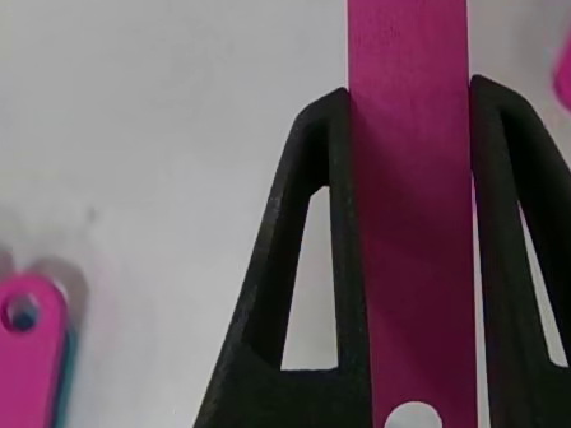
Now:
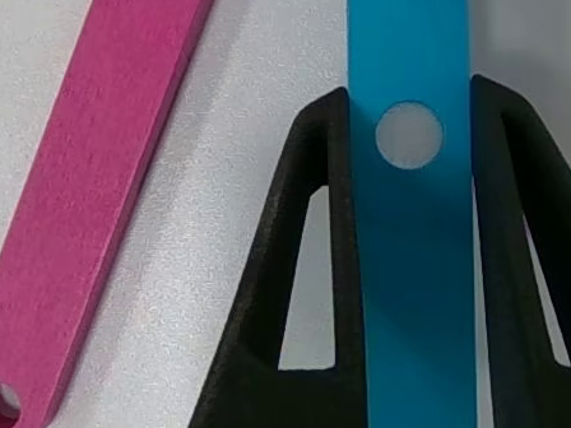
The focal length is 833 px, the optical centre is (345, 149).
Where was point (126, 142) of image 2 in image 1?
out of view
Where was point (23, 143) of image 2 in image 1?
out of view
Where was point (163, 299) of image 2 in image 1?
out of view
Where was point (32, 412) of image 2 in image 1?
out of view
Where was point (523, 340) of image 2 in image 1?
on the gripper
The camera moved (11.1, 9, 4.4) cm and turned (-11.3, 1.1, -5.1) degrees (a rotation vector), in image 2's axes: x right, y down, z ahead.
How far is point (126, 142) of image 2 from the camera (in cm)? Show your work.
In image 1: out of view, so can't triangulate
Depth: about 14.0 cm
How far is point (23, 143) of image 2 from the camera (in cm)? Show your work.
In image 1: out of view, so can't triangulate
Depth: about 14.8 cm
